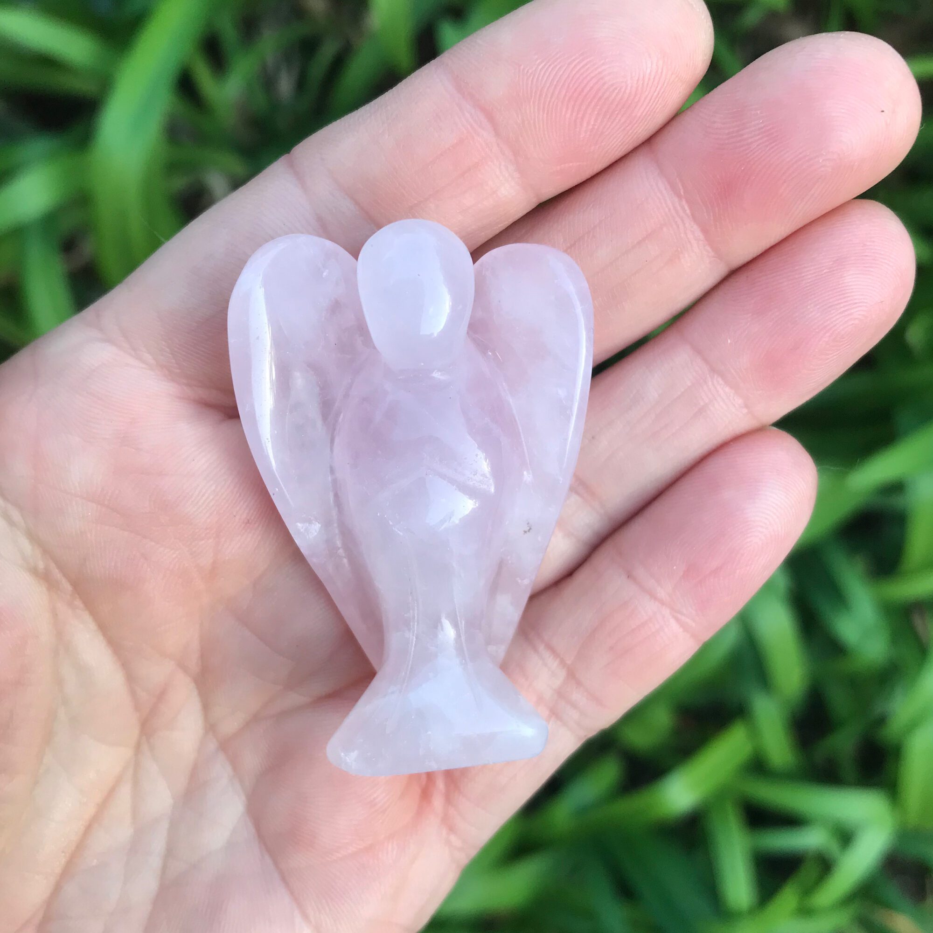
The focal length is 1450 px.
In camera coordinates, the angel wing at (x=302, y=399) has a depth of 13.9 cm.
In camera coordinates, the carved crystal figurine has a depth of 13.6 cm.
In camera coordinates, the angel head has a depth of 13.1 cm.
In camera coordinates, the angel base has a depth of 13.0 cm.
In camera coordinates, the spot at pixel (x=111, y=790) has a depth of 14.0 cm.
